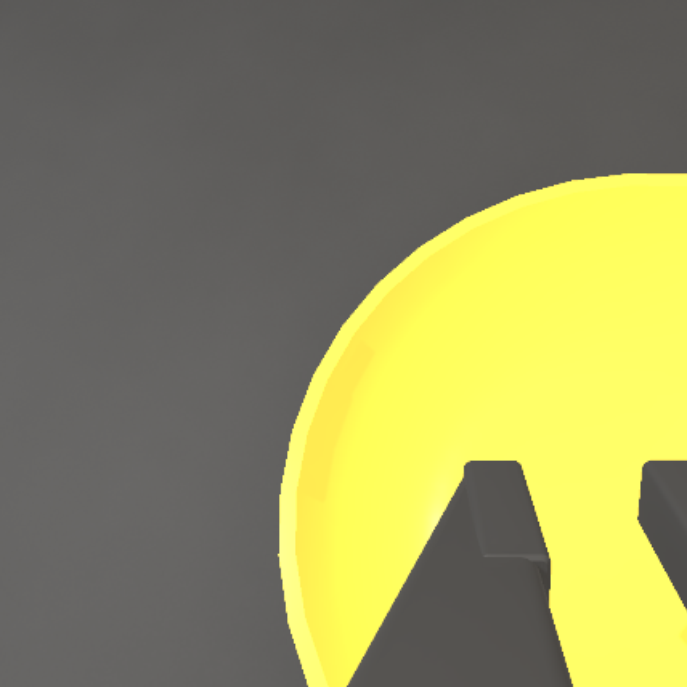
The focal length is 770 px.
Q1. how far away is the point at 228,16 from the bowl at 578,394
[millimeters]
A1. 161 millimeters.

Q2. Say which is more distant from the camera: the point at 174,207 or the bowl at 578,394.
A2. The point at 174,207.

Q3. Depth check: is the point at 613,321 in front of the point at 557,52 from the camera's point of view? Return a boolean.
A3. True

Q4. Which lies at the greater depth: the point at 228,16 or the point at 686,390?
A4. The point at 228,16.

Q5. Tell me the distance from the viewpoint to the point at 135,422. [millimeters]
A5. 186 millimeters.

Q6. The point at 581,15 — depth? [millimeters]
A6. 212 millimeters.

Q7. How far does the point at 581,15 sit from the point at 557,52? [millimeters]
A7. 15 millimeters.

